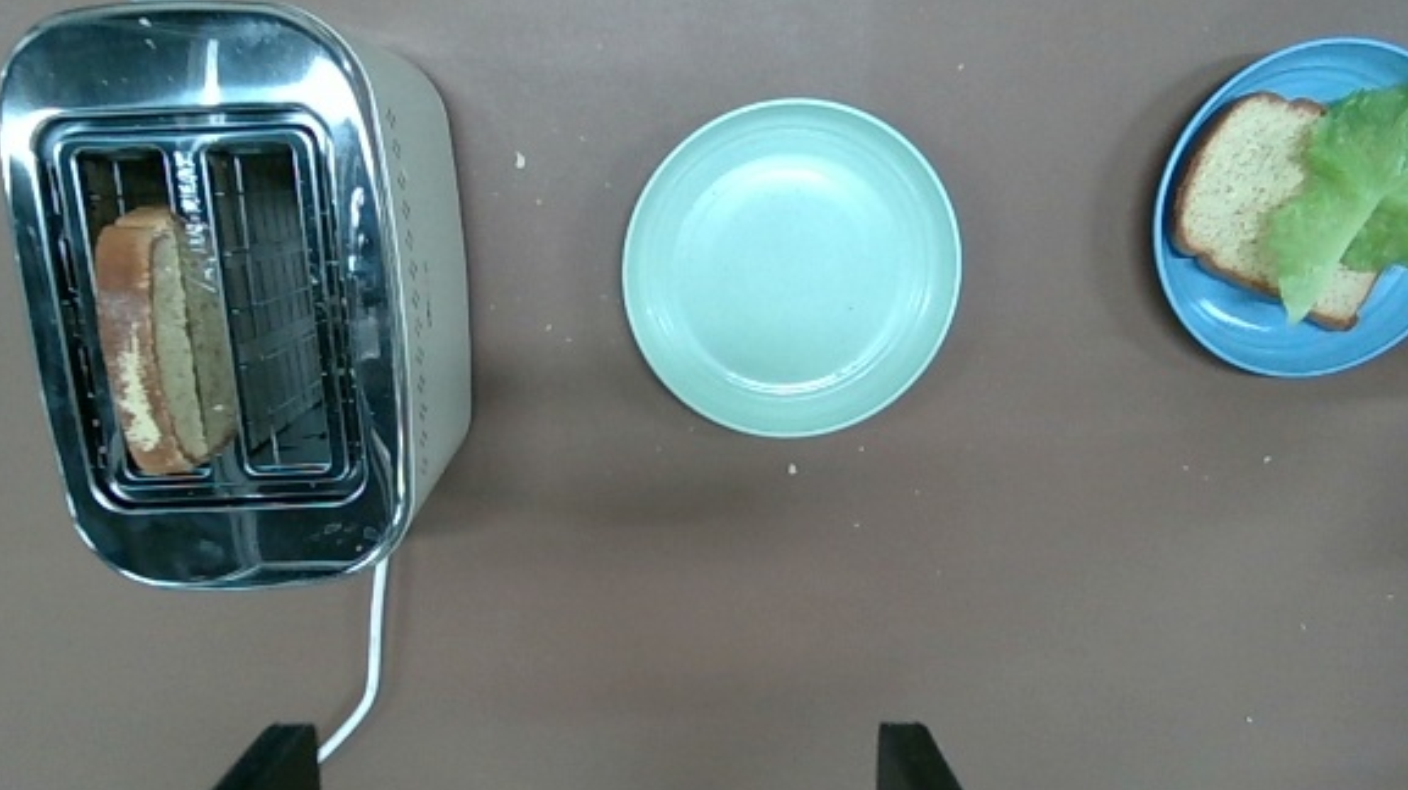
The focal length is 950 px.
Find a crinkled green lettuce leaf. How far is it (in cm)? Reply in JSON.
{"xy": [1362, 210], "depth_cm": 53.4}
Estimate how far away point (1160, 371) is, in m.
0.600
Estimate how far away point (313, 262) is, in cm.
38.9
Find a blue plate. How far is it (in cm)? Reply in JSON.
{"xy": [1243, 325], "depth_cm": 58.5}
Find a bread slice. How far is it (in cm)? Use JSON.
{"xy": [157, 301], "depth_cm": 35.3}
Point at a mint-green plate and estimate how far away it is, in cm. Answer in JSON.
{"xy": [791, 264], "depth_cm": 57.1}
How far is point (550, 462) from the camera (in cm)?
60.3
